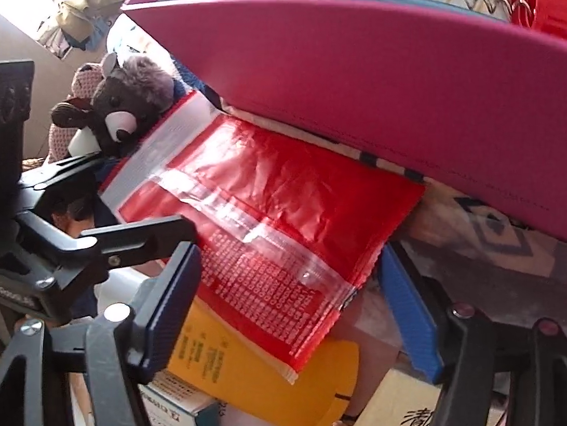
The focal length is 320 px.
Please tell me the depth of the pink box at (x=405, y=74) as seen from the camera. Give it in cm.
7.0
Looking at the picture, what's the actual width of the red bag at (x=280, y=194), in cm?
8.8
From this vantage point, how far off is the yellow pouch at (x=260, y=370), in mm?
109
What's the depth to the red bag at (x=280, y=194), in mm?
143
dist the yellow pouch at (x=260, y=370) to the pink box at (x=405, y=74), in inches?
4.6
